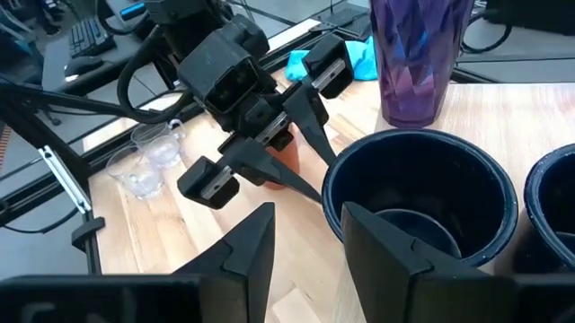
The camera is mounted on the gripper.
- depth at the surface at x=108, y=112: 60.2 centimetres
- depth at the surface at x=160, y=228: 50.0 centimetres
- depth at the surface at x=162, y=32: 25.4 centimetres
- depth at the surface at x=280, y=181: 23.0 centimetres
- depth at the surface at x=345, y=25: 123.9 centimetres
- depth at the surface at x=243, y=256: 6.5 centimetres
